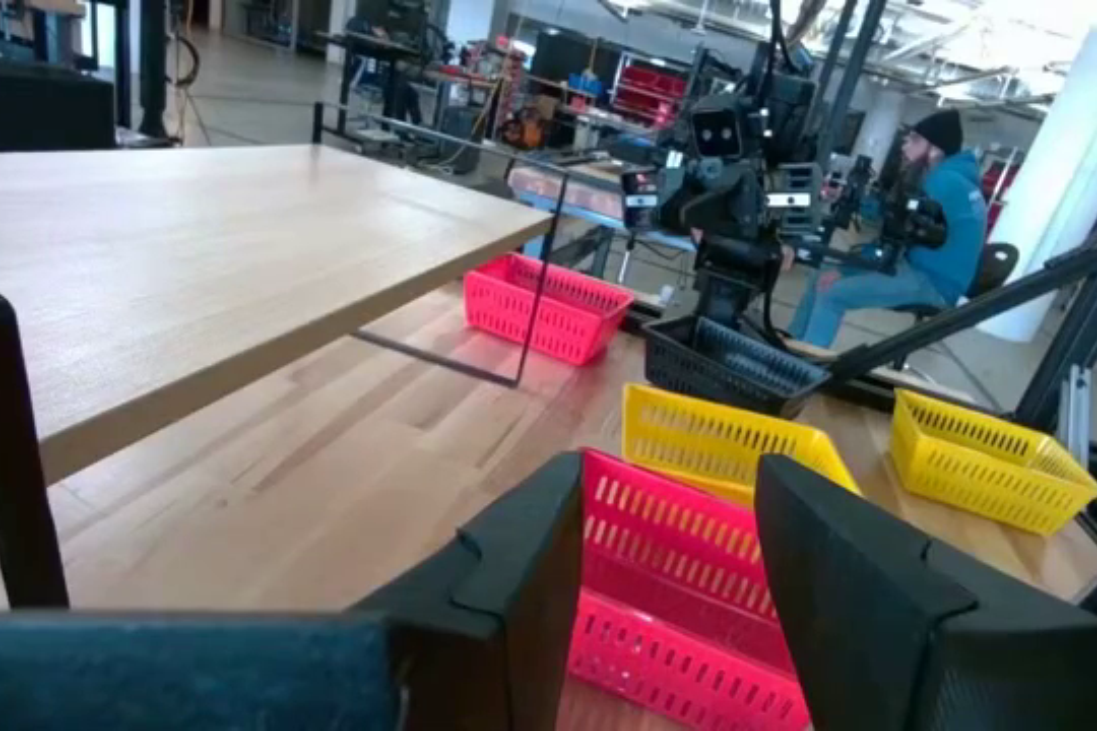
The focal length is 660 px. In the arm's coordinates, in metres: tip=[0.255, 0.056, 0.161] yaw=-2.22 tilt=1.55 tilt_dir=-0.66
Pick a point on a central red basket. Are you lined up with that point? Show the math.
Central red basket: pixel (659, 569)
Spot straight below the gripper: below the image
Gap right in the image ≈ 0.056 m
Gap up in the image ≈ 0.213 m
Image right, in the arm's axes = (cos(yaw), sin(yaw)) = (cos(-2.22), sin(-2.22)) = (-0.605, -0.797)
Image up, in the arm's axes = (-sin(yaw), cos(yaw)) = (0.797, -0.605)
Move = gap right × image right + gap up × image up = 0.056 × (-0.605, -0.797) + 0.213 × (0.797, -0.605) = (0.136, -0.173) m
Goal = tip + move = (0.255, 0.056) + (0.136, -0.173) = (0.391, -0.117) m
Length of the move = √(0.136² + (-0.173)²) = 0.220 m
Lined up (within 0.02 m)? 0.220 ≥ 0.02, so no
